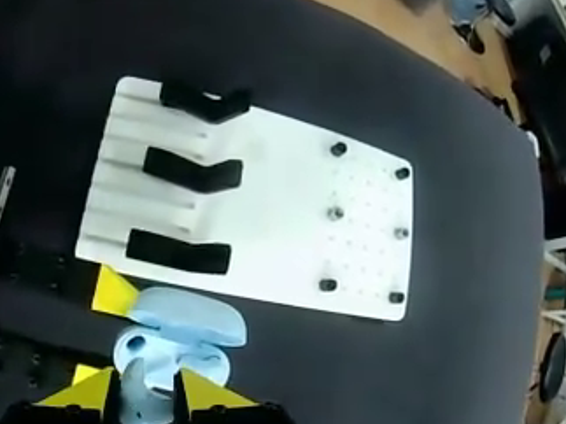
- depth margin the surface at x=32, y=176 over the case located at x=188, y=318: 3.7 in
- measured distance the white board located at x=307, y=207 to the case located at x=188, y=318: 7.6 in
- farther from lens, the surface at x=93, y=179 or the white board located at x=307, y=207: The white board located at x=307, y=207
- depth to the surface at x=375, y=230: 13.5 in
